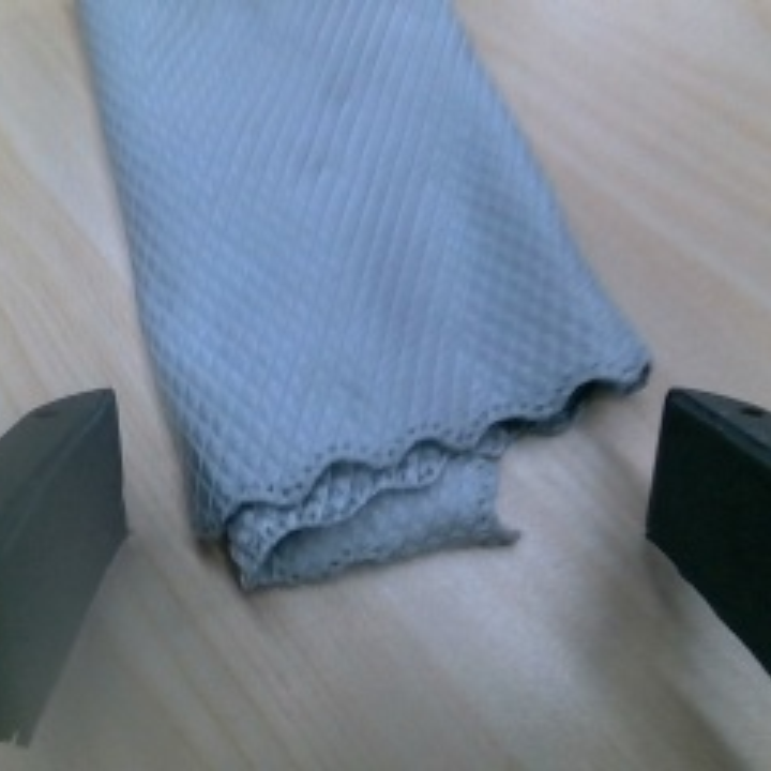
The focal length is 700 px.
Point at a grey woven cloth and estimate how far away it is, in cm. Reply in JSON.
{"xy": [383, 322], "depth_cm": 11.0}
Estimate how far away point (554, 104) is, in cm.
14.0
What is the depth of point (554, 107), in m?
0.14
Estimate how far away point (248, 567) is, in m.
0.10
